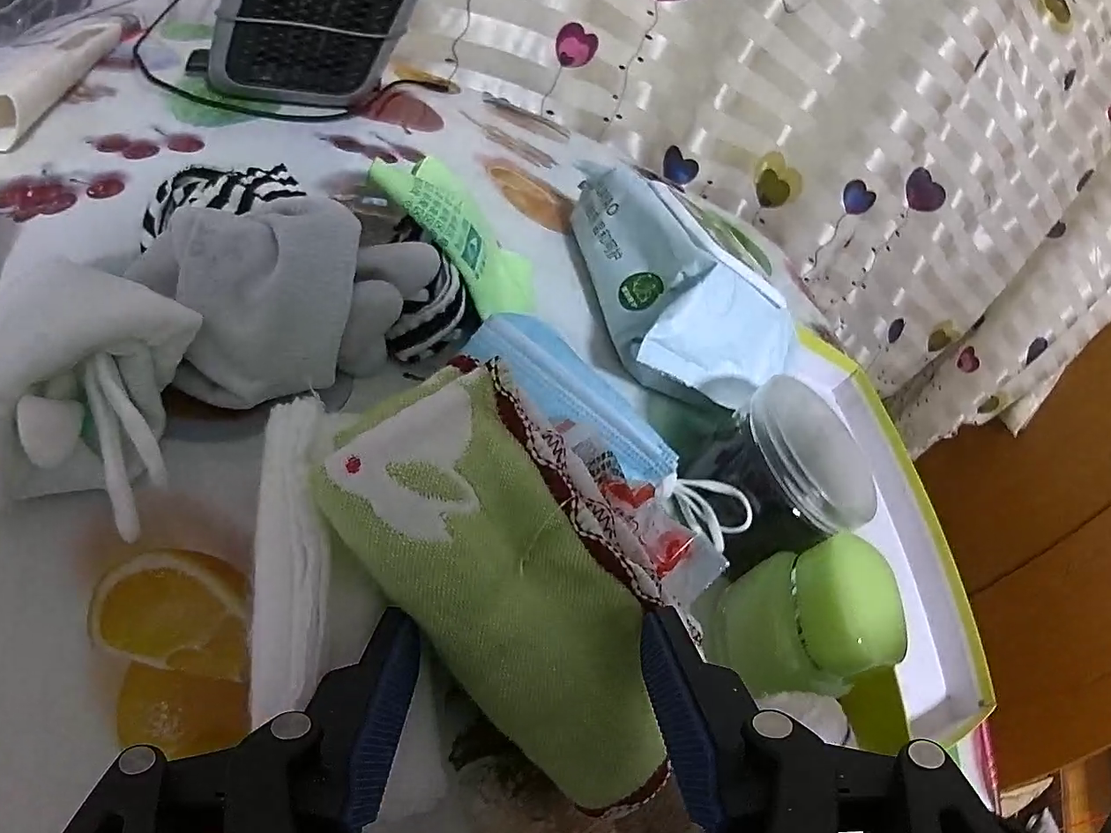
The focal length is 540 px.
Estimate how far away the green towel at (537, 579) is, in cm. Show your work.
Physical span: about 4.6 cm
Endpoints: (441, 656), (605, 526)
Apparent span = sqrt((605 - 441)^2 + (656 - 526)^2) = 209 px
Distance = focal length * physical span / apparent span = 540 * 4.6 / 209 = 11.9 cm
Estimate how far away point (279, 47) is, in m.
0.22
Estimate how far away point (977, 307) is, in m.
0.67
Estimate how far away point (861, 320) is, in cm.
72.7
